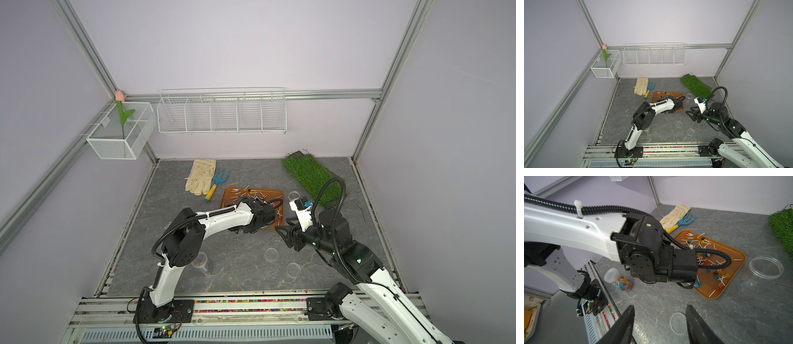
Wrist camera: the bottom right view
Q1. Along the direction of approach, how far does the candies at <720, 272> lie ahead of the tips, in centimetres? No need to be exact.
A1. Approximately 22 centimetres.

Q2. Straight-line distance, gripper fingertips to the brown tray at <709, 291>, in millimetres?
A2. Approximately 287 millimetres.

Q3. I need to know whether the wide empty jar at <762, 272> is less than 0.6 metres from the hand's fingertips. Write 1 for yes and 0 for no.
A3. 1

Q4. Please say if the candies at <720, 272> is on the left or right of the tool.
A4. Right.

